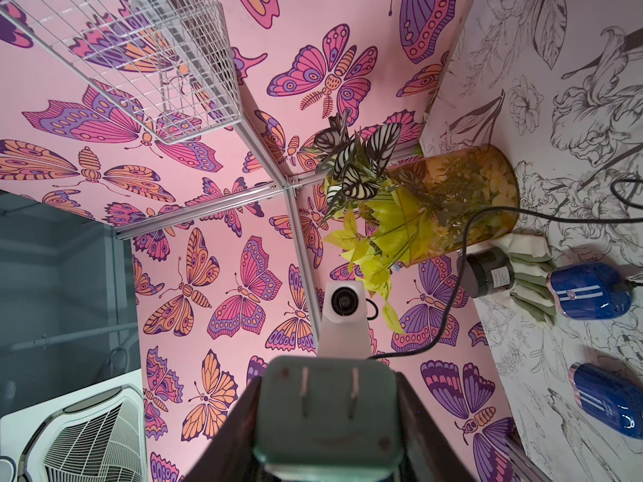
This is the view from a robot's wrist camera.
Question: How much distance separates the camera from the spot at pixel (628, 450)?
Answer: Its depth is about 30.9 cm.

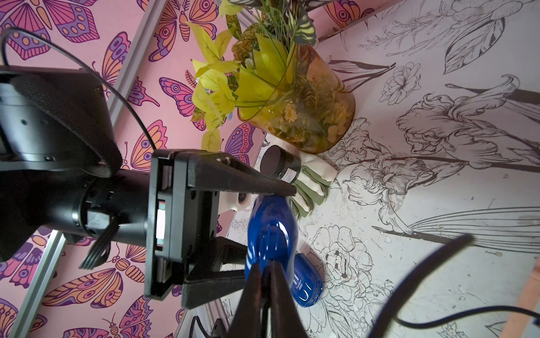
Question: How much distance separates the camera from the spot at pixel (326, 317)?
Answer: Its depth is about 27.1 cm.

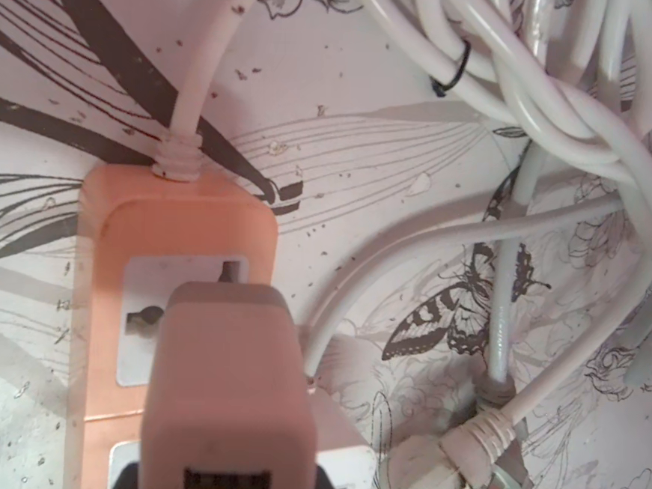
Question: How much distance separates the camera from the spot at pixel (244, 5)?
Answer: Its depth is about 12.8 cm.

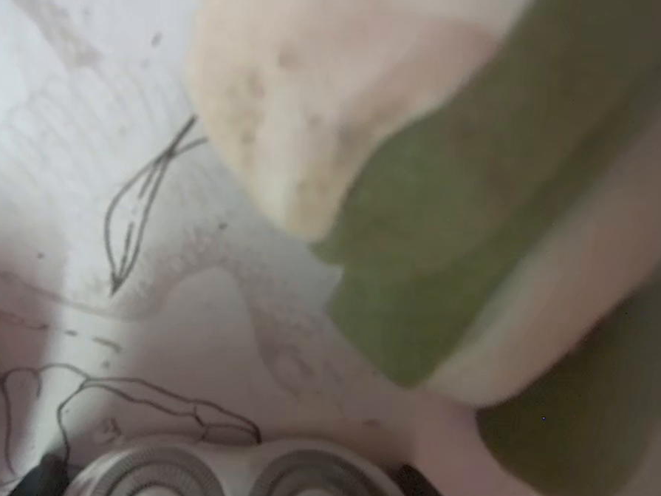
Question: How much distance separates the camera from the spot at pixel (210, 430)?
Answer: Its depth is about 8.8 cm.

